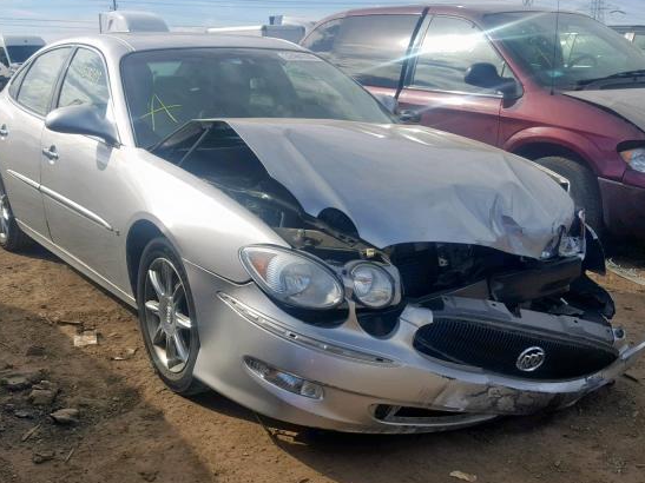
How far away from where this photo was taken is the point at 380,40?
7141 millimetres

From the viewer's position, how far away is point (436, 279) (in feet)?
10.3

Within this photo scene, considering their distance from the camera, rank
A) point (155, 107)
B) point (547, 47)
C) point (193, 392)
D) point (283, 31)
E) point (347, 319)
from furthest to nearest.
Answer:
point (283, 31) → point (547, 47) → point (155, 107) → point (193, 392) → point (347, 319)

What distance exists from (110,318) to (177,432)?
145cm

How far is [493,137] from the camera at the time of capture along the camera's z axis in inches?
240

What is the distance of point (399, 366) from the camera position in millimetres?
2776

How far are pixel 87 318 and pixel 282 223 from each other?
5.85 ft

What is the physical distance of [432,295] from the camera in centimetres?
303

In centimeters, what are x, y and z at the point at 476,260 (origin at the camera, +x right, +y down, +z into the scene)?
(62, 8, 323)

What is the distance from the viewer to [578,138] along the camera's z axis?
18.2 ft

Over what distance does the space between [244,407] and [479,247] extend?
1126mm

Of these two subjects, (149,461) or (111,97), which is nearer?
(149,461)

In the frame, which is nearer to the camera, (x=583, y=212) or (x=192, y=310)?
(x=192, y=310)

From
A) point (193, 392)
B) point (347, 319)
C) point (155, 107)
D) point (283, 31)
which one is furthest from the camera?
point (283, 31)

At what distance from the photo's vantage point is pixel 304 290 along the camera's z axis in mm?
2838

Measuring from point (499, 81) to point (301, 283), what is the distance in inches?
149

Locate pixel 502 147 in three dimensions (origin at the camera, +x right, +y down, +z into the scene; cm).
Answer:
(135, -70, 601)

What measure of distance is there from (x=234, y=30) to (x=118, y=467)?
783 inches

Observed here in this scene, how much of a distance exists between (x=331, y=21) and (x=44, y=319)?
4489mm

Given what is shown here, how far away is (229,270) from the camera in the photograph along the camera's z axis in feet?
9.82

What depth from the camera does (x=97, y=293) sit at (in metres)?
4.88

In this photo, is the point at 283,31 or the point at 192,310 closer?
the point at 192,310

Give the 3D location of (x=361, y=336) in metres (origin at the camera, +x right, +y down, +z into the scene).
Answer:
(0.14, 0.33, 2.79)
